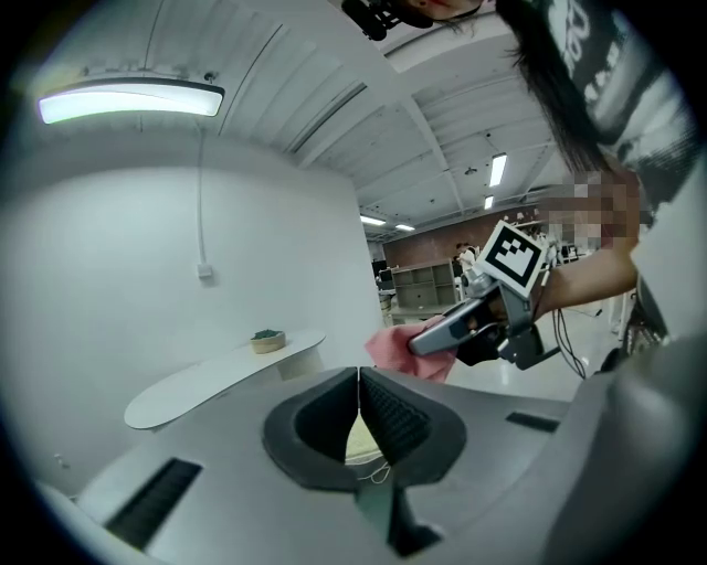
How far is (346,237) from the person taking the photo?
2094 mm

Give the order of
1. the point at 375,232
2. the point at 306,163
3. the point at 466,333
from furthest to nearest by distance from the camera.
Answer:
the point at 375,232
the point at 306,163
the point at 466,333

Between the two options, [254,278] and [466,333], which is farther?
[254,278]

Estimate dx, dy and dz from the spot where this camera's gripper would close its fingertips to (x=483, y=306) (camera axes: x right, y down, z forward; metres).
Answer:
(0.135, -0.029, 0.047)

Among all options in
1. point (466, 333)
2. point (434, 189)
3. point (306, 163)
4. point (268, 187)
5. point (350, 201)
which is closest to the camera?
point (466, 333)

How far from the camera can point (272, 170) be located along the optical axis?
138.9 cm

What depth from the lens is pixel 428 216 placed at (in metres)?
4.290

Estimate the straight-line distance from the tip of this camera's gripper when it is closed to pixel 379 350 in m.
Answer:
0.094

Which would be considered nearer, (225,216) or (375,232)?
(225,216)

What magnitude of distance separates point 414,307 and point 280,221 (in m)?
2.097

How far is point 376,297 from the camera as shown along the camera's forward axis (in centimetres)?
241.7

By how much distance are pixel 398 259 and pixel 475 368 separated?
3.652 m

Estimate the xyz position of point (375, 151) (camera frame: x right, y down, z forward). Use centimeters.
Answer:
(27.5, -175.0, 183.9)

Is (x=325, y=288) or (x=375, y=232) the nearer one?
(x=325, y=288)

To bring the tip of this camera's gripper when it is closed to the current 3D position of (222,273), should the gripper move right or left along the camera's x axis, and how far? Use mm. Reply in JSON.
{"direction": "left", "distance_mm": 962}

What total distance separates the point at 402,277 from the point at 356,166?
1.790 meters

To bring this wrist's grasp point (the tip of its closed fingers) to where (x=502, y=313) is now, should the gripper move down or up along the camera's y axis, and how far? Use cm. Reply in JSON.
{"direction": "up", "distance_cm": 2.2}

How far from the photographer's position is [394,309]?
2.555 m

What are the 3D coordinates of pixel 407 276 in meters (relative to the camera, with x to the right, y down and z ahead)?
(0.793, -0.120, 2.426)

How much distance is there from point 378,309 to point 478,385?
62.70 inches

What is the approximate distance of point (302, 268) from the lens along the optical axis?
155.1 centimetres

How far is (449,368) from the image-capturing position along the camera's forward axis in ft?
0.606

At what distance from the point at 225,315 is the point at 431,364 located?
4.288 ft

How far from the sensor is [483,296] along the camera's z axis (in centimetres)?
15.6

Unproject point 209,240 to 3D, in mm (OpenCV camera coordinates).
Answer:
(-1050, -323, 963)

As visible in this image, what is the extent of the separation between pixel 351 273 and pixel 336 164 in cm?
153.0

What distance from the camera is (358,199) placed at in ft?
10.194
